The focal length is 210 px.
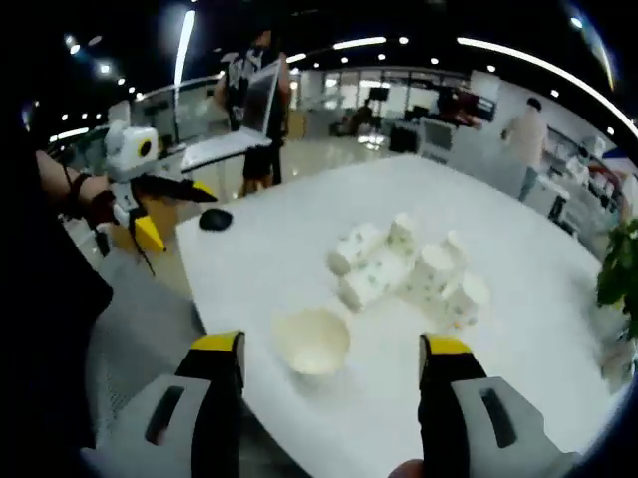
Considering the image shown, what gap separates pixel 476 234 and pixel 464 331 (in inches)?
12.58

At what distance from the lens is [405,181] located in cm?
72.1

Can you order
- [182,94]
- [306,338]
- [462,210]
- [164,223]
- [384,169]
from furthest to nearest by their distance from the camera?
[182,94]
[164,223]
[384,169]
[462,210]
[306,338]

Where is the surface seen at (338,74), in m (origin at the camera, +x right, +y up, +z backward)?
(0.208, 4.243, -4.068)

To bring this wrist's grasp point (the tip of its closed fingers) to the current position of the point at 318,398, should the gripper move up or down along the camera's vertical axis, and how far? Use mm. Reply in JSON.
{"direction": "down", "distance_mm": 123}

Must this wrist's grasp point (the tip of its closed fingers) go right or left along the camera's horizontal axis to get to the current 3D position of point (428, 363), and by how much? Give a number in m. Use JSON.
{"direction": "right", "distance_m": 0.033}

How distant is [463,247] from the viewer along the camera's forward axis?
0.961 ft

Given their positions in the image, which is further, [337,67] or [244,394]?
[337,67]

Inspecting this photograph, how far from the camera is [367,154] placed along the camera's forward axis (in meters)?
3.871

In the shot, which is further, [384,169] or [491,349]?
[384,169]

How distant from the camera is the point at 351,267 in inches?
12.39

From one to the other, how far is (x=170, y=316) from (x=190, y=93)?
6340 mm

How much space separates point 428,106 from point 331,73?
2.554 meters

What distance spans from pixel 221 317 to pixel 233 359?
0.794 ft

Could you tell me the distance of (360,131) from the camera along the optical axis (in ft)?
15.417

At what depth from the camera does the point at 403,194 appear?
0.621 metres

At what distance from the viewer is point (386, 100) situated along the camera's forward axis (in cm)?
366.5

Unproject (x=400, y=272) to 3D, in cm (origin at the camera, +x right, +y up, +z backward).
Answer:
(9.9, -4.2, -28.5)

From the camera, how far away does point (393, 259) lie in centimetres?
29.1

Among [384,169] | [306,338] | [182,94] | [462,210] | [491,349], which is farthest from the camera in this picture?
[182,94]

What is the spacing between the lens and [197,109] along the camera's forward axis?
4016 mm

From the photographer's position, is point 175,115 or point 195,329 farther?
point 175,115

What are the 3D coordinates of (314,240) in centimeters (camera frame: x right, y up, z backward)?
(-3.1, 0.5, -42.8)

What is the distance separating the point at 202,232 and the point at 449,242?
516 millimetres

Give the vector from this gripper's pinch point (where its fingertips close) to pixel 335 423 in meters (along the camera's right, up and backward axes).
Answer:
(-0.006, -0.143, -0.041)

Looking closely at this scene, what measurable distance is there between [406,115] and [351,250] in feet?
16.277

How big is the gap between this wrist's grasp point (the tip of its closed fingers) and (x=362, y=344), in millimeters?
151
